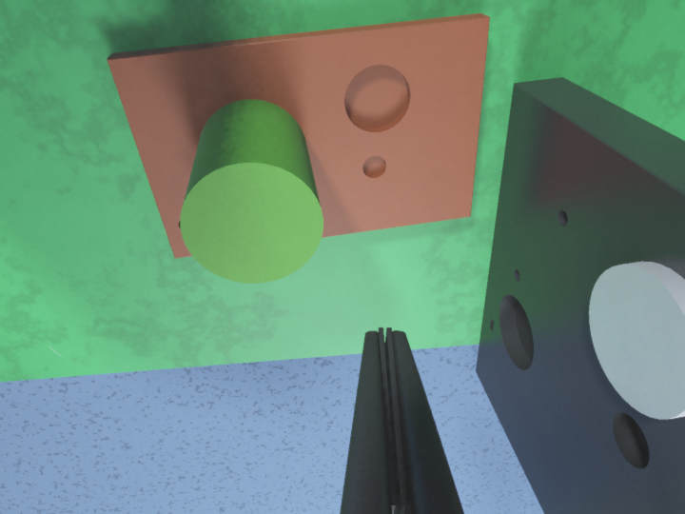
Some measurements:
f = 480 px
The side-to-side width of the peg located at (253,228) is 50 mm.
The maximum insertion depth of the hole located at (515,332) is 11 mm.
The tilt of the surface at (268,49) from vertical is 90 deg.
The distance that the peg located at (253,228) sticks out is 67 mm.
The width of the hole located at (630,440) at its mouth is 20 mm.
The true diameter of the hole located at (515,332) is 43 mm.
